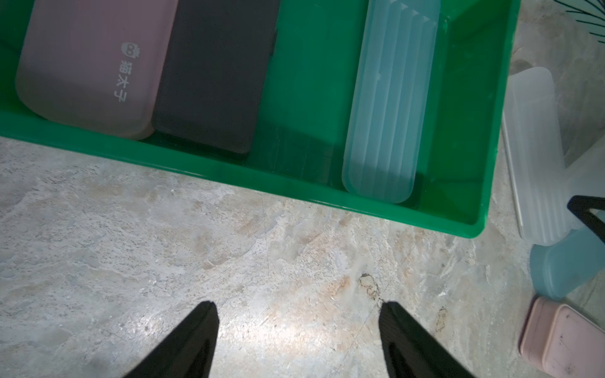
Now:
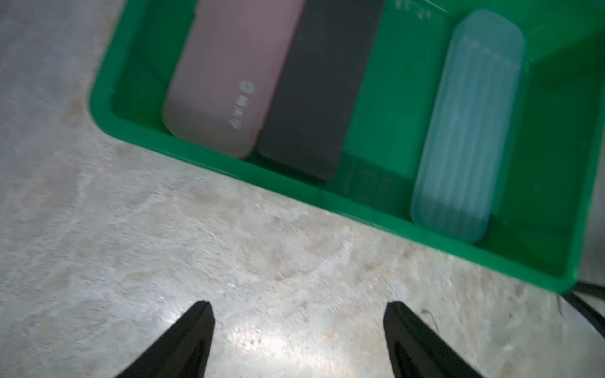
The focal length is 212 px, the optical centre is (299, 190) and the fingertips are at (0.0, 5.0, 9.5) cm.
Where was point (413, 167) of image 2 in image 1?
[342, 133]
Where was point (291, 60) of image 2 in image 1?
[183, 16]
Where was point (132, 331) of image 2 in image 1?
[30, 354]
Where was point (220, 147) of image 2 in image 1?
[106, 126]
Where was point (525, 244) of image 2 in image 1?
[446, 198]
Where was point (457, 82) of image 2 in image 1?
[378, 41]
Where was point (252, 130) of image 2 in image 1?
[145, 103]
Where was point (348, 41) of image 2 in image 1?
out of view
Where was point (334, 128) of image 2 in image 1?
[244, 95]
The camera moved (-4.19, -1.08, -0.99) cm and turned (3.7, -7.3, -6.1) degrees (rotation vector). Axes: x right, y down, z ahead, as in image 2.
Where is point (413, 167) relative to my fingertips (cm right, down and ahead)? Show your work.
Match in image 1: (342, 133)
Lens distortion: small
Corrected for the turn = (342, 133) rotated by (-3.7, 7.3, 6.1) degrees = (375, 152)
Shift in x = 375 - 413 = -38 px
Pixels from centre = 375 - 299 = 76 px
Depth = (focal length × move right - pixels from centre × move ahead) / shift = (212 × (-4.19) - 76 × (-0.99)) / (-38) = (-888.28 - (-75.24)) / (-38) = -813.04 / (-38) = 21.4 cm
Right of the camera ≈ 11.5 cm
Down from the camera ≈ -2.1 cm
From the fingertips = (right, down, depth) - fingertips = (11.5, -2.1, 21.4) - (0.0, 5.0, 9.5) = (11.5, -7.1, 11.9) cm
If I closed now, would that point be between the fingertips? no
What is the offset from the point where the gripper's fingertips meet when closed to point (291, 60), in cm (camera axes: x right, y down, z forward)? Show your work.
Match in image 1: (183, 16)
Lens distortion: small
Corrected for the turn = (183, 16) rotated by (-3.7, 7.3, 6.1) degrees = (237, 37)
Shift in x = 237 - 291 = -54 px
Pixels from centre = 237 - 299 = -62 px
Depth = (focal length × move right - pixels from centre × move ahead) / shift = (212 × (-4.19) - (-62) × (-0.99)) / (-54) = (-888.28 - 61.38) / (-54) = -949.66 / (-54) = 17.6 cm
Right of the camera ≈ -0.6 cm
Down from the camera ≈ -10.1 cm
From the fingertips = (right, down, depth) - fingertips = (-0.6, -10.1, 17.6) - (0.0, 5.0, 9.5) = (-0.6, -15.1, 8.1) cm
If I closed now, would that point be between the fingertips? no
